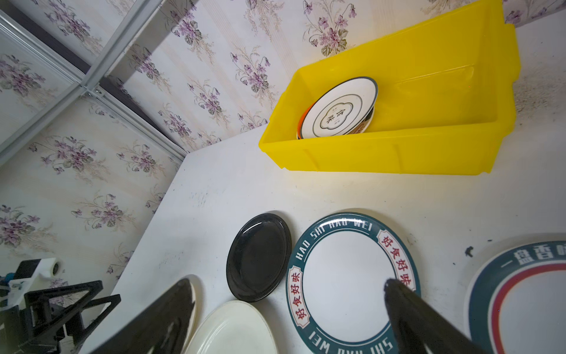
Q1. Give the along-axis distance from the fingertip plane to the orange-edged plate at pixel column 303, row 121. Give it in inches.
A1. 16.8 inches

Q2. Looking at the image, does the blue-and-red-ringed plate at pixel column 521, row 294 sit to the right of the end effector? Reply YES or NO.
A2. YES

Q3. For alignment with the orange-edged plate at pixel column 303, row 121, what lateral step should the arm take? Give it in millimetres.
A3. 47 millimetres to the right

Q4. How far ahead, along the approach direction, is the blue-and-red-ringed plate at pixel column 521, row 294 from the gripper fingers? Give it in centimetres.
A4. 5.9 centimetres

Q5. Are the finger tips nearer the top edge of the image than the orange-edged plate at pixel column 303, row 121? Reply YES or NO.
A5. NO

